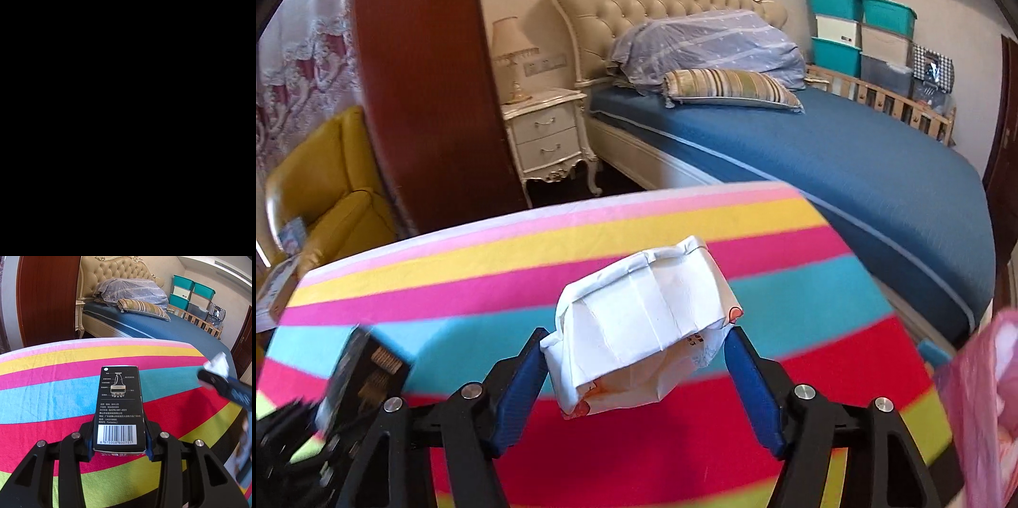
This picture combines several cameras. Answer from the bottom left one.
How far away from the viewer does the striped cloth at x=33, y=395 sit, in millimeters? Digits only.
138
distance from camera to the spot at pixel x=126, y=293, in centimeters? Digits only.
121.9
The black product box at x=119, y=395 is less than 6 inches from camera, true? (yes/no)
Yes.
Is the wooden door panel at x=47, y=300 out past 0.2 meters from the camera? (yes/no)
Yes.
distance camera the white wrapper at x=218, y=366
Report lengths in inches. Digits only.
5.8
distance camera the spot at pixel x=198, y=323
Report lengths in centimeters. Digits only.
238.5
